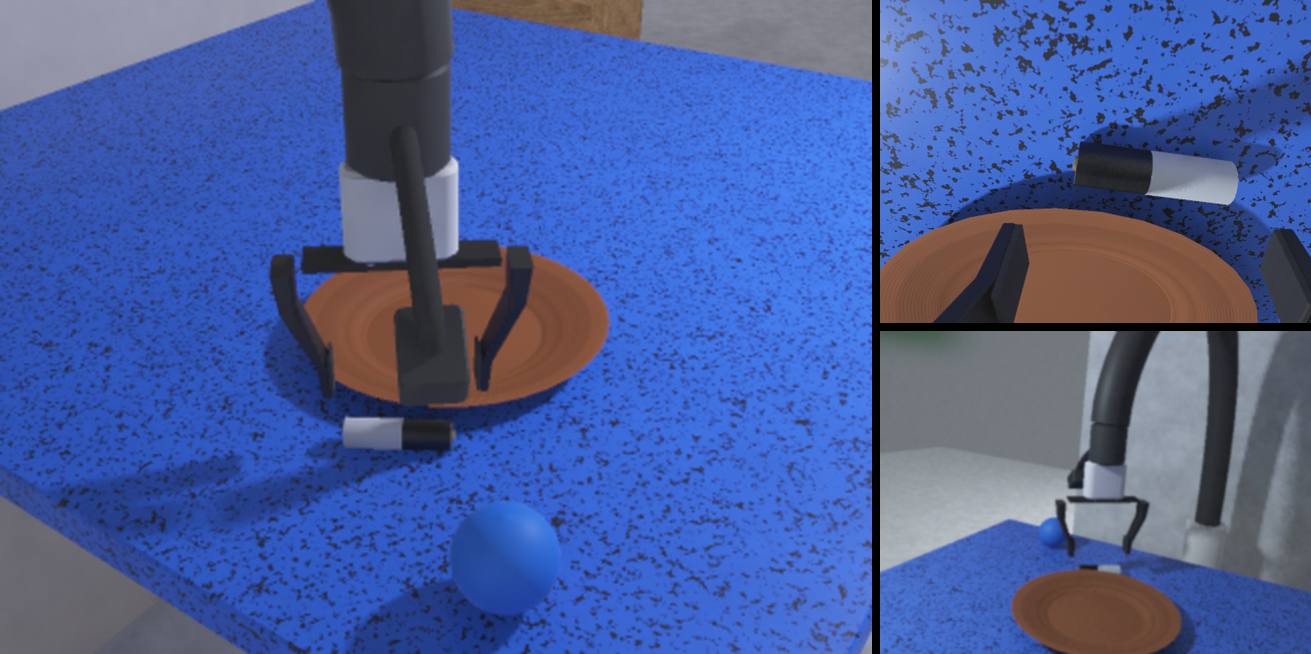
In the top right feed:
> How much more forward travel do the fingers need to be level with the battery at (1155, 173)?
~2.5 centimetres.
